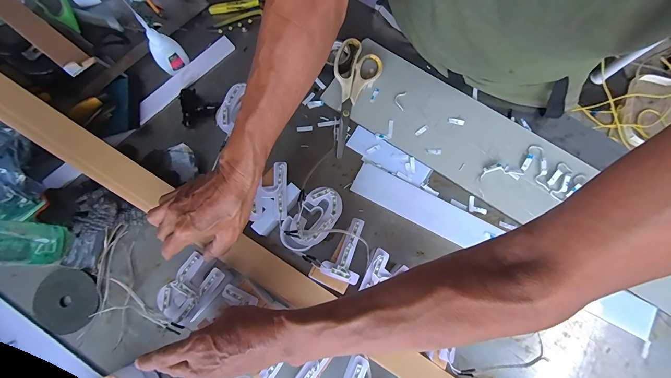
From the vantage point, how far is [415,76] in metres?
0.511

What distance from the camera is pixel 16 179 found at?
17.05 inches

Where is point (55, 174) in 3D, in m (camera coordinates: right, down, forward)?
(-0.431, -0.022, 0.474)

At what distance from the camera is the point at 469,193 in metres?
0.468

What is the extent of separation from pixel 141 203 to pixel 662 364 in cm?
75.0

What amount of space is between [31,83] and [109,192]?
0.249m

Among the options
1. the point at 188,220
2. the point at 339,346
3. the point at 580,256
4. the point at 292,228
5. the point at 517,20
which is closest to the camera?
the point at 580,256

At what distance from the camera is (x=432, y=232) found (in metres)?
0.461

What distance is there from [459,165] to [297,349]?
34.5cm

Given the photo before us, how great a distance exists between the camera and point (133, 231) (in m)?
0.456

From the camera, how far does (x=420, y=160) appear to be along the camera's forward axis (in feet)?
1.572

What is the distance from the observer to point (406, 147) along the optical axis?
48.3cm

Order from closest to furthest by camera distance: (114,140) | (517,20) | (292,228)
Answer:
(517,20) < (292,228) < (114,140)

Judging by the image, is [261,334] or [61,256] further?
[61,256]

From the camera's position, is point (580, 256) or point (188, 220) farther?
point (188, 220)

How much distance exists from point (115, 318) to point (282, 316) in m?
0.287

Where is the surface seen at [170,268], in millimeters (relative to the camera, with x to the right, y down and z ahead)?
(-241, 116, 450)

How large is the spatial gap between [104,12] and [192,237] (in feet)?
1.595

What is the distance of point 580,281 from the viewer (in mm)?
191

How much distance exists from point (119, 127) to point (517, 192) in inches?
24.55

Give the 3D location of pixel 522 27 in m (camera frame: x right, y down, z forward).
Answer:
(0.155, -0.134, 0.256)

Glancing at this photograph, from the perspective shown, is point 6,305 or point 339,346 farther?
point 6,305

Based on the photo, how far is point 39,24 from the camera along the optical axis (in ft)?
1.652
